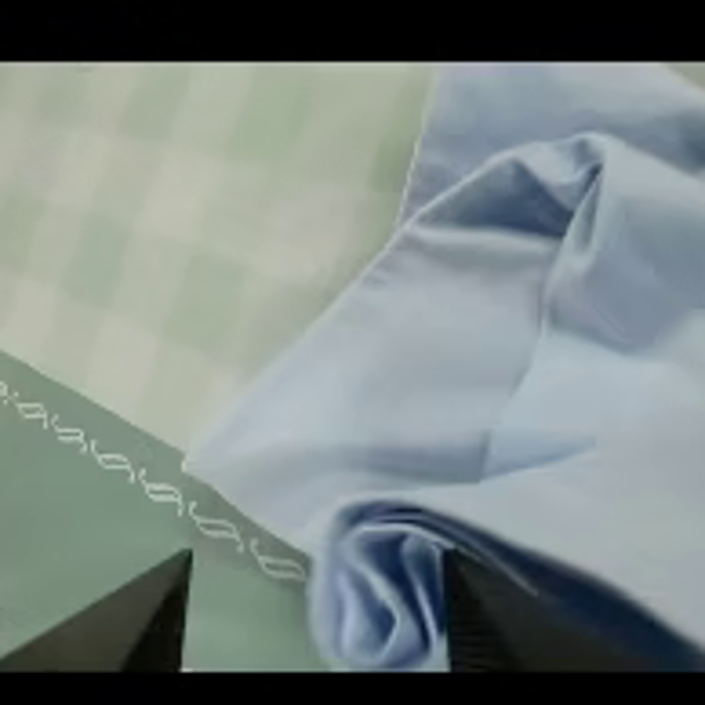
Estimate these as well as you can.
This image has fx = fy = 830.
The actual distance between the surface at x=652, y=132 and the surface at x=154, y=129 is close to 23 cm.
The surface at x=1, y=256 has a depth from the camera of 45 cm.
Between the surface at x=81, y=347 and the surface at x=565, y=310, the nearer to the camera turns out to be the surface at x=565, y=310.
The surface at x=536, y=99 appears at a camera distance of 26 cm.
